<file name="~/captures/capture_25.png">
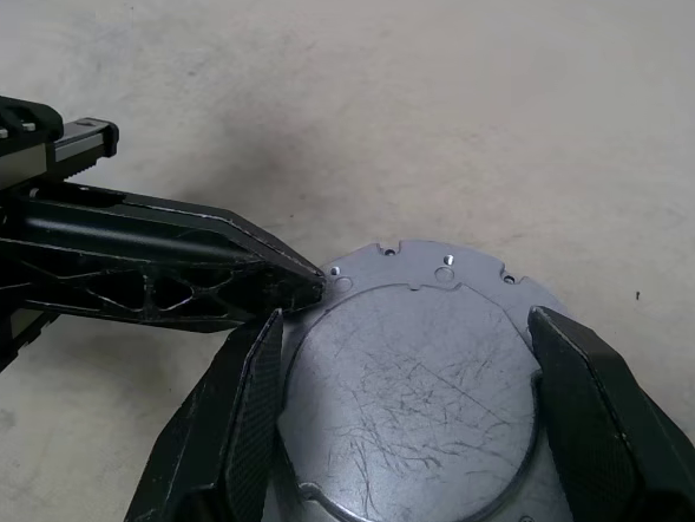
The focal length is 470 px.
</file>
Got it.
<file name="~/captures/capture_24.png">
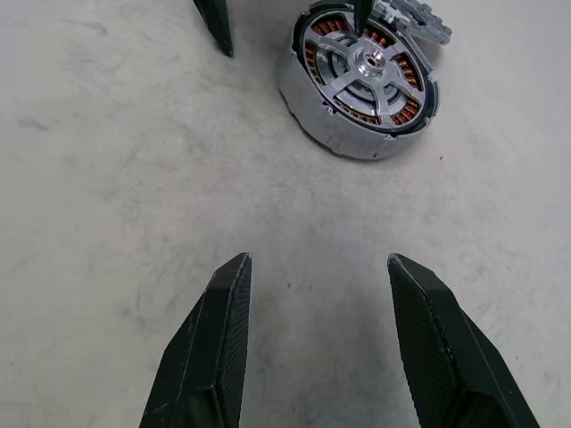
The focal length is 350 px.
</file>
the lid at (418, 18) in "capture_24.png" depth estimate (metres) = 0.22
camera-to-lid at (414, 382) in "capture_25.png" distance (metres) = 0.10
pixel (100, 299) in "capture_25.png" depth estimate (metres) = 0.10
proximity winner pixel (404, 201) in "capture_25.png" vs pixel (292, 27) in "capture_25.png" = pixel (404, 201) in "capture_25.png"
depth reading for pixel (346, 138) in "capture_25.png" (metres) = 0.19
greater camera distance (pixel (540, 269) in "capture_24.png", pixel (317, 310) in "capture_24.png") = pixel (540, 269) in "capture_24.png"
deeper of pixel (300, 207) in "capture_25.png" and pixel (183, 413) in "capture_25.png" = pixel (300, 207) in "capture_25.png"
